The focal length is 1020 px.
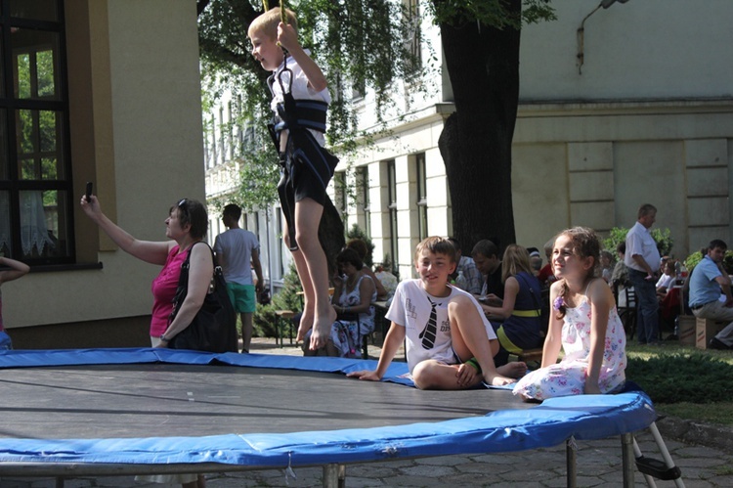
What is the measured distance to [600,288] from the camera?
485 centimetres

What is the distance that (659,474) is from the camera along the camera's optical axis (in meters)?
4.44

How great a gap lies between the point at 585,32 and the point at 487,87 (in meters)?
10.6

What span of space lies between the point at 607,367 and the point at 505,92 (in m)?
7.72

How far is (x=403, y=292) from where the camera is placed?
222 inches

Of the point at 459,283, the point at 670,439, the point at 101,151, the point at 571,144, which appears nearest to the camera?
the point at 670,439

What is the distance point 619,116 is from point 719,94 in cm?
254

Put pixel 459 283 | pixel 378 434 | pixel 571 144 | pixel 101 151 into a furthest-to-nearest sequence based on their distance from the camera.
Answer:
pixel 571 144 → pixel 459 283 → pixel 101 151 → pixel 378 434

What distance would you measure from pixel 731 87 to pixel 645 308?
1074 centimetres

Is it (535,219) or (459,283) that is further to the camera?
(535,219)

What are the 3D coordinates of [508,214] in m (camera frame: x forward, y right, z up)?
(12.15, 1.69, 0.35)

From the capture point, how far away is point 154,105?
9.73 m

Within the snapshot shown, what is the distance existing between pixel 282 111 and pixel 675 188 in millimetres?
19047

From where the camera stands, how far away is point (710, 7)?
22.5m

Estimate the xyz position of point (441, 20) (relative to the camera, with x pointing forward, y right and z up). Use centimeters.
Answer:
(1025, 75, 225)

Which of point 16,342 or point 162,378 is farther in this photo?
point 16,342

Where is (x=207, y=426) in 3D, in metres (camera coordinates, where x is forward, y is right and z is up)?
(4.29, -0.67, -0.77)

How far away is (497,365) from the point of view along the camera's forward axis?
8805mm

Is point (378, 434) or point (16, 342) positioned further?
point (16, 342)

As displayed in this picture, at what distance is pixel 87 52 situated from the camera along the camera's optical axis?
9.33 m

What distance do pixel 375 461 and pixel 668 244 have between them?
661 inches

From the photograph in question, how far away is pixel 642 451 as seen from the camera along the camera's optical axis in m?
7.50

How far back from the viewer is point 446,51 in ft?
40.8
